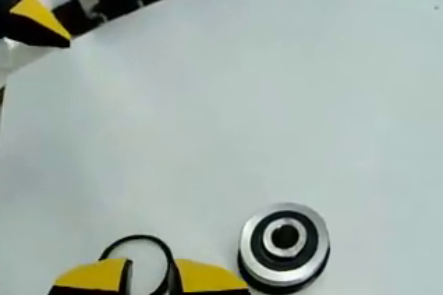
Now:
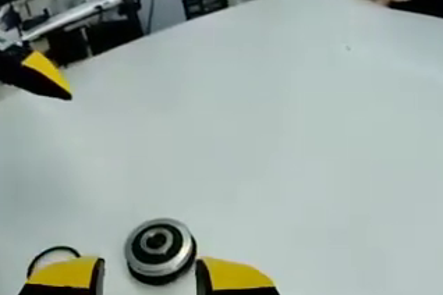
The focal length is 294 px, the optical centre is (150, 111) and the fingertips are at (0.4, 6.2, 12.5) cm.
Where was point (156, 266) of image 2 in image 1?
[284, 271]
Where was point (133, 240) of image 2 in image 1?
[248, 232]
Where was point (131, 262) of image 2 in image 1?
[248, 263]
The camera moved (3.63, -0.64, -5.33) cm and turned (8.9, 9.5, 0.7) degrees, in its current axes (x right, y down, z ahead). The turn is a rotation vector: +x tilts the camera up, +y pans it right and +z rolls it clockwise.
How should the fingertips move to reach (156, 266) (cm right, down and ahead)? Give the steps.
Same point in image 1: (284, 271)
Lens distortion: too large to triangulate
Estimated depth: about 14.9 cm
Right of the camera: about 0.3 cm
Down from the camera: about 8.7 cm
Offset = (right, down, depth) - fingertips = (0.3, 8.7, 14.9) - (0.4, 6.2, 12.5) = (-0.1, 2.5, 2.4) cm
Would closing now pinch that exact spot? no
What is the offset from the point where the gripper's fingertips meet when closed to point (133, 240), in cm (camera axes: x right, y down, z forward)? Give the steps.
Same point in image 1: (248, 232)
Lens distortion: too large to triangulate
Estimated depth: about 16.9 cm
Right of the camera: about -1.1 cm
Down from the camera: about 7.9 cm
Offset = (right, down, depth) - fingertips = (-1.1, 7.9, 16.9) - (0.4, 6.2, 12.5) = (-1.5, 1.7, 4.4) cm
Would closing now pinch that exact spot? no
